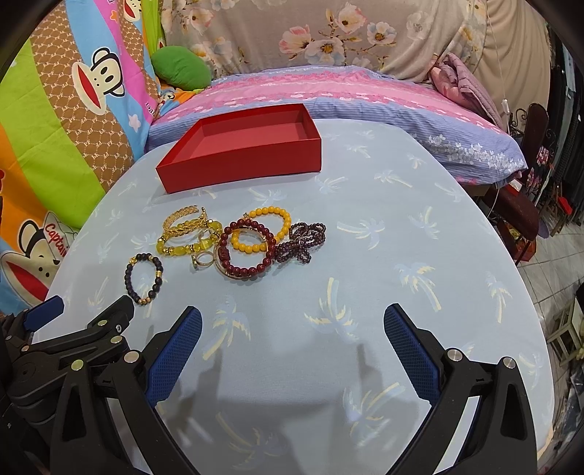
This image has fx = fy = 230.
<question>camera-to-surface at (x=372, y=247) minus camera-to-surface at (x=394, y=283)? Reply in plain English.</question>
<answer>It's 0.029 meters farther away.</answer>
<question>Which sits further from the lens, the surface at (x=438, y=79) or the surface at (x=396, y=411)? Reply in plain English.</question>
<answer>My answer is the surface at (x=438, y=79).</answer>
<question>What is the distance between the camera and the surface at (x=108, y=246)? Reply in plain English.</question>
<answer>Around 0.244 meters.</answer>
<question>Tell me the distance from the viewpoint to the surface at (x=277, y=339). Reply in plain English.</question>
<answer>I'd estimate 0.161 meters.</answer>
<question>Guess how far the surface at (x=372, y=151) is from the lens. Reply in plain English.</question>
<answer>Looks like 0.345 meters.</answer>
